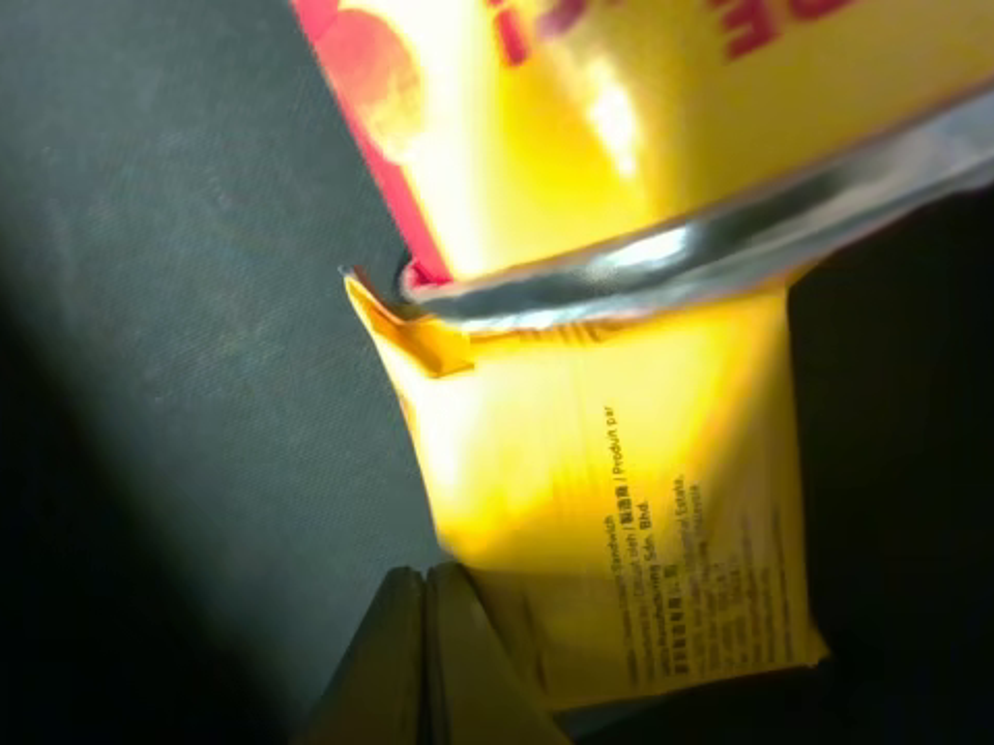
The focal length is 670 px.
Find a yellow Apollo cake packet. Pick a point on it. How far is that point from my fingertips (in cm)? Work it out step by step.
Where the fingertips would meet: at (412, 616), depth ≈ 9.5 cm
Yellow Apollo cake packet: at (607, 437), depth ≈ 8.1 cm
Ahead = object depth - fingertip depth = 8.1 - 9.5 = -1.4 cm
Right of the fingertips ≈ 2.4 cm
Down from the fingertips ≈ -2.7 cm
Straight-line distance = √(ahead² + right² + down²) = √((-1.4)² + 2.4² + (-2.7)²) = 3.9 cm
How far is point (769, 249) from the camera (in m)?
0.07
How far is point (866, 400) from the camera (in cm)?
10.9
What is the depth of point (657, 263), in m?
0.07
